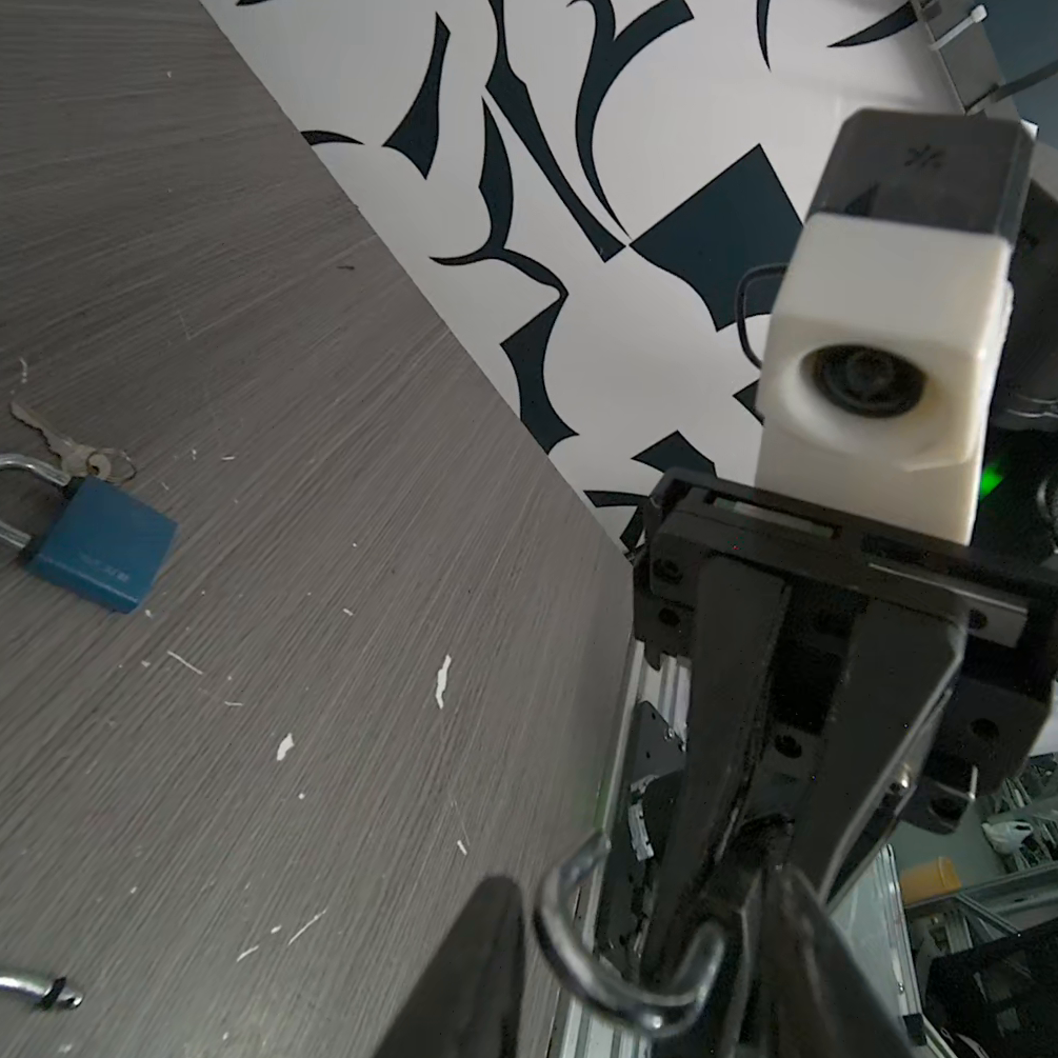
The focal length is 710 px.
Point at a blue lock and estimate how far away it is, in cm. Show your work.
Position in the image: (100, 552)
Edges: (38, 575), (83, 477)
Size in pixels = √((83 − 38)² + (575 − 477)²) = 108 px
Actual size ≈ 4.1 cm
Distance = focal length × actual size / size in pixels = 710 × 4.1 / 108 = 27.0 cm
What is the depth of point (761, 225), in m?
0.612
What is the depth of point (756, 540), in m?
0.162
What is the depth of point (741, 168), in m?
0.593
